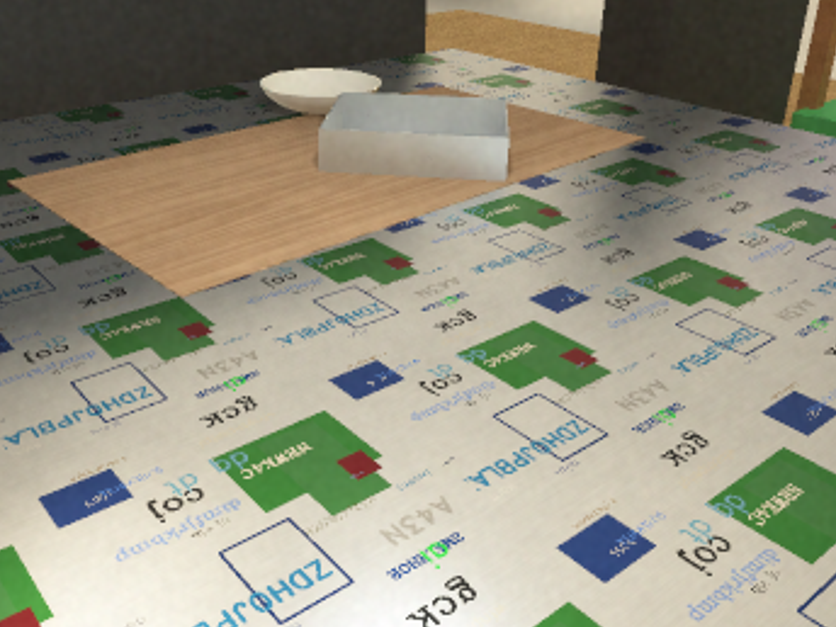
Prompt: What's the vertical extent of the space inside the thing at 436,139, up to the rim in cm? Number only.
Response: 5

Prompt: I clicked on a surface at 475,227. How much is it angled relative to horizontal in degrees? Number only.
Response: 0

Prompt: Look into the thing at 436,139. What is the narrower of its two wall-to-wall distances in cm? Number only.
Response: 16

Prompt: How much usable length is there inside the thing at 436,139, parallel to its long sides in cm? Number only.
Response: 20

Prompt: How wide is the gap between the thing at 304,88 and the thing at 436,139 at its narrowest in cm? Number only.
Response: 3

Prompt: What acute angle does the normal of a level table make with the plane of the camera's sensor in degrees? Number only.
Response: 28

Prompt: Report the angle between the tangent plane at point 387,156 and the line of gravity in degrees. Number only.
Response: 0

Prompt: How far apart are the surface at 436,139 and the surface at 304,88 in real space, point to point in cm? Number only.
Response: 37

